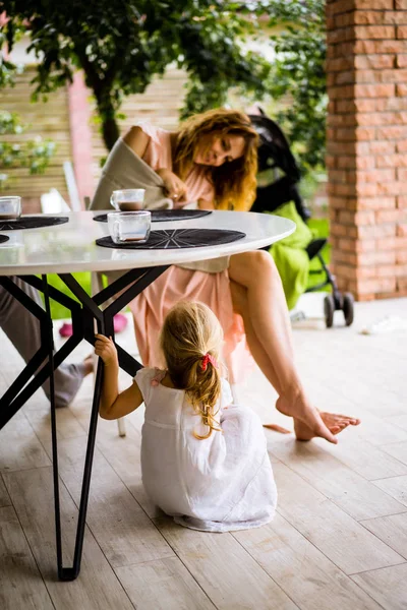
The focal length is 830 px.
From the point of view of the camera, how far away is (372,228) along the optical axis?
14.5ft

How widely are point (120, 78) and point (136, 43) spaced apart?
0.28 meters

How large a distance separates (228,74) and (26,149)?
2749mm

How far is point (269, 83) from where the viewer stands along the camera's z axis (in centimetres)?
594

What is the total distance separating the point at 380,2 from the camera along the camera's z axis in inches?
167

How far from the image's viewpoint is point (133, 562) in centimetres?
183

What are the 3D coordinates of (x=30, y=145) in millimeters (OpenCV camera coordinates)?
(-1476, -1355, 7035)

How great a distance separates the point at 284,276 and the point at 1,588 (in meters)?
2.52

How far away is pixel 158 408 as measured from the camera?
197cm

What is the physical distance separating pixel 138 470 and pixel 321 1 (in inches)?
145

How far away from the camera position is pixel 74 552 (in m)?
1.80

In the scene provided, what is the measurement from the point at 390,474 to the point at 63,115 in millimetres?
5607

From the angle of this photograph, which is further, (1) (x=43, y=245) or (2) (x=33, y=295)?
(2) (x=33, y=295)

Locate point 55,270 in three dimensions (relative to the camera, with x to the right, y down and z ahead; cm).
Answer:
(-29, -7, 164)

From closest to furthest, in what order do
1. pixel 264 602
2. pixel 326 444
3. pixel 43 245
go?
pixel 264 602
pixel 43 245
pixel 326 444

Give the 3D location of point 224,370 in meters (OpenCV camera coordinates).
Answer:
(0.05, 0.16, 2.07)

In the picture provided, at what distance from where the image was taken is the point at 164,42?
4.50m

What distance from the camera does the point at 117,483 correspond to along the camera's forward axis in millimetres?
2281

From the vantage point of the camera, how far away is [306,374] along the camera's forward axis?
3.25 m

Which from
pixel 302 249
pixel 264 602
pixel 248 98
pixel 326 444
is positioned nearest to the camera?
pixel 264 602

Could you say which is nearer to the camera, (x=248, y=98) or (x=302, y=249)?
(x=302, y=249)

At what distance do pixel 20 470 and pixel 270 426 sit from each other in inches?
31.0

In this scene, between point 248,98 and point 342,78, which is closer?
point 342,78
